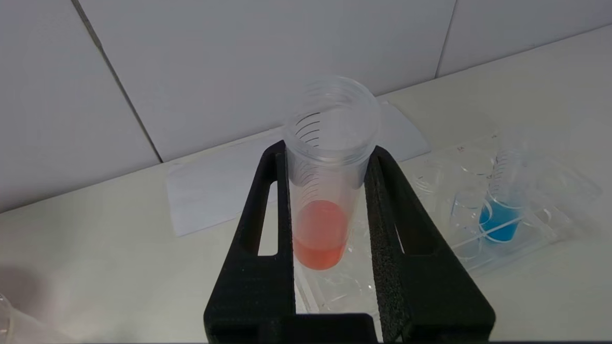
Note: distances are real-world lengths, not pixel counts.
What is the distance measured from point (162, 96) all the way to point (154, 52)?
1.92 inches

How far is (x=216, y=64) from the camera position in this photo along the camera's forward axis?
13.68 inches

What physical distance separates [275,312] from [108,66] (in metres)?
0.327

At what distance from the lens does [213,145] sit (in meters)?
0.423

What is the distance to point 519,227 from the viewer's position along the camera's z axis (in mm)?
321

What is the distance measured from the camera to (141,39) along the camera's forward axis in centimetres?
30.3

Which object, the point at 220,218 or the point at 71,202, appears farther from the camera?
the point at 71,202

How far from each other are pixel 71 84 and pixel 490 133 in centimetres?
45.7

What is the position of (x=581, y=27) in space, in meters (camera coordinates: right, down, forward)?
(0.443, -0.232, 0.536)

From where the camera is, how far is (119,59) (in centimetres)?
30.7

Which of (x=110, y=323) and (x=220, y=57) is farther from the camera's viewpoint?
(x=220, y=57)

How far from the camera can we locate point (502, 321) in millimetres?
272

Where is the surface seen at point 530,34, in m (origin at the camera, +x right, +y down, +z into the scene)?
(0.340, -0.208, 0.503)

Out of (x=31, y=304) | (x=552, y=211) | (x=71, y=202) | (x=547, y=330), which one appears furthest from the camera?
(x=71, y=202)

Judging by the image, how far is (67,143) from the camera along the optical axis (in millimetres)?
343

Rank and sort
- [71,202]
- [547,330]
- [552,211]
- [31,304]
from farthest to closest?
[71,202], [552,211], [31,304], [547,330]

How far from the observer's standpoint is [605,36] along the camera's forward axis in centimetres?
53.4

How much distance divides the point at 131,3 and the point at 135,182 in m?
0.197

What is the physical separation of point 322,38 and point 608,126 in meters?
0.361

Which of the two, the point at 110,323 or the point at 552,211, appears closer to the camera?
the point at 110,323

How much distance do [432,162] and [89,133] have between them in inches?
14.78

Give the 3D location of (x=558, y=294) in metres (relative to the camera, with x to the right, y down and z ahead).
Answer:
(0.211, 0.102, 0.283)

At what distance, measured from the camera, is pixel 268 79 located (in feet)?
1.264
